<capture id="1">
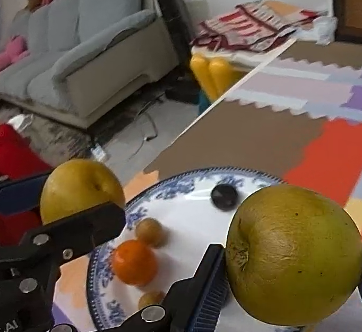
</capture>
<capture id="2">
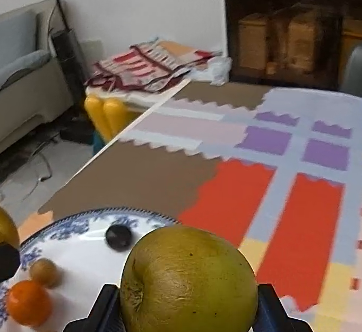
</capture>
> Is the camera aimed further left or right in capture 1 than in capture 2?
left
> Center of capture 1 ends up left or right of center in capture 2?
left
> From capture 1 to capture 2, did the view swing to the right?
yes
